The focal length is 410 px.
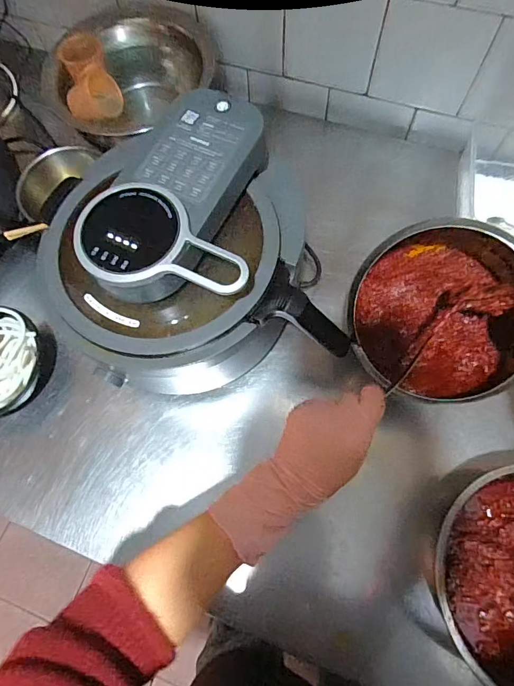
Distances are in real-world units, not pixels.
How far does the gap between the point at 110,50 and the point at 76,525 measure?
0.719m

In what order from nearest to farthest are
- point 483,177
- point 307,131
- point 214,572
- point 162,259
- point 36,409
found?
point 214,572, point 162,259, point 36,409, point 483,177, point 307,131

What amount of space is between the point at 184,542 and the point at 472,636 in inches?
13.26

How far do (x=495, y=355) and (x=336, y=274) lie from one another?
277 millimetres

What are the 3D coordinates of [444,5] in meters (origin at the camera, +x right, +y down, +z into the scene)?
(0.255, -0.458, 0.562)

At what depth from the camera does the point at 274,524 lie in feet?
1.225

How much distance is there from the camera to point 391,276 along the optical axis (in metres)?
0.541

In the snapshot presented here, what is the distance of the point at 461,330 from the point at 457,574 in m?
0.283

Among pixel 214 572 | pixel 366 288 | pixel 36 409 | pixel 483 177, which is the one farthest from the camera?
pixel 483 177

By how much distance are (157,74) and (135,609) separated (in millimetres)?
784

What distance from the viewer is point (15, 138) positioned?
761mm

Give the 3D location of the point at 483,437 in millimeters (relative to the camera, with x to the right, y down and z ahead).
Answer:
(306, 127, 558)

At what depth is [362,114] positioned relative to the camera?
0.748 m

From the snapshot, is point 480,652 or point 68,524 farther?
point 68,524

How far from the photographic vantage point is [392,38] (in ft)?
2.060

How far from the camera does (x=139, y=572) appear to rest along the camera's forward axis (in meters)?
0.333

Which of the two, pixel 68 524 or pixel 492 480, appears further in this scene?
pixel 68 524

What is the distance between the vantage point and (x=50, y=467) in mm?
579

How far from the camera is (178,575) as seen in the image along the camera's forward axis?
1.104ft

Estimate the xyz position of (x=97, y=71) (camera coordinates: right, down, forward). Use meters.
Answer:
(-0.253, -0.430, 0.656)

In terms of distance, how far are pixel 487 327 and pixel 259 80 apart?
1.983 ft

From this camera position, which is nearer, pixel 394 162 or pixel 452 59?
pixel 452 59

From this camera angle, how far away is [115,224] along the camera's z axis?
1.398 feet
